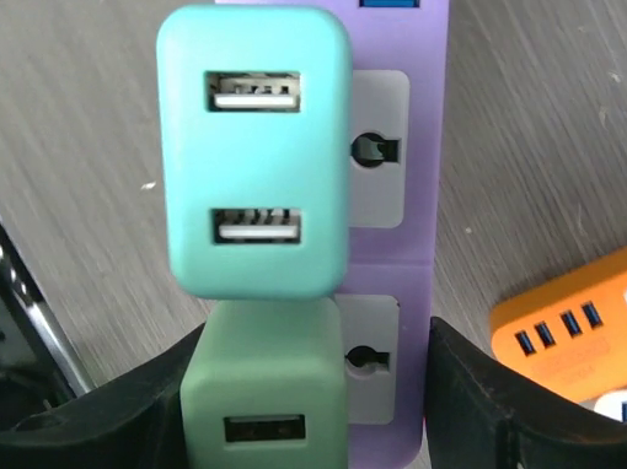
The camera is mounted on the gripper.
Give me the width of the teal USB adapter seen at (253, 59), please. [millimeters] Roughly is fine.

29 mm

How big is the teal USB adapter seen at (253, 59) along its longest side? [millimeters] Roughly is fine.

45 mm

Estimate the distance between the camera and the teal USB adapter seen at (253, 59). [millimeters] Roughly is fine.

80 mm

